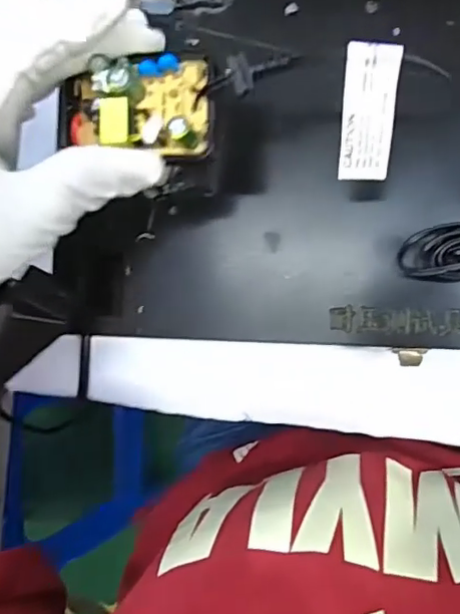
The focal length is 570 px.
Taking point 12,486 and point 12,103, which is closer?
point 12,103

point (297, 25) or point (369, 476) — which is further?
point (369, 476)

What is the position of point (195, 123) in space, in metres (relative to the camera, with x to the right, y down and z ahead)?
(-0.011, -0.069, 0.214)

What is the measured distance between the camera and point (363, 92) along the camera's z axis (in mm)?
193

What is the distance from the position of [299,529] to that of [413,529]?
6.0cm

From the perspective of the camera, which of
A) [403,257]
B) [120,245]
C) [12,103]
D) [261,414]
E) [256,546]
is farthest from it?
[261,414]

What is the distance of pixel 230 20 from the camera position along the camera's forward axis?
26.9 cm

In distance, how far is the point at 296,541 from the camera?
0.252m

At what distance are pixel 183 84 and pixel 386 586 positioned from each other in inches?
8.72

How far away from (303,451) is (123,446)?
653mm

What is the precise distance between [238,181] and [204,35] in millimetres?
69

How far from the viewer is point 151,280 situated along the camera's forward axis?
280 mm

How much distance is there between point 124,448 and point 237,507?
0.733m

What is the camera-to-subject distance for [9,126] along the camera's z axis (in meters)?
0.201

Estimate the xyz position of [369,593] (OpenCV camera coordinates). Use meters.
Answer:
(0.060, 0.120, 0.235)

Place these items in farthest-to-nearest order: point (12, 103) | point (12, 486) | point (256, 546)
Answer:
1. point (12, 486)
2. point (256, 546)
3. point (12, 103)

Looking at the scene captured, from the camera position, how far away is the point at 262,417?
1.075 feet

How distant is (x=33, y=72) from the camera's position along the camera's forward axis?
0.621ft

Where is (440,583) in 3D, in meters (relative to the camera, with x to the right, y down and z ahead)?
(0.093, 0.120, 0.240)

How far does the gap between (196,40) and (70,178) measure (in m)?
0.109

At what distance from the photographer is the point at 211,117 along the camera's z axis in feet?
0.701

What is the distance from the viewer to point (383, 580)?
0.243 metres

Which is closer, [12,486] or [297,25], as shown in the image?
[297,25]
